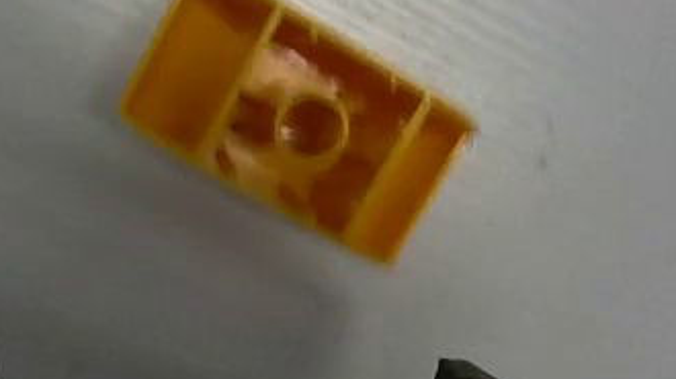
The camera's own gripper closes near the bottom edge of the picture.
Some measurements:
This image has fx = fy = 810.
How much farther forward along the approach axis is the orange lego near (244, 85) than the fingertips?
about 3.4 cm

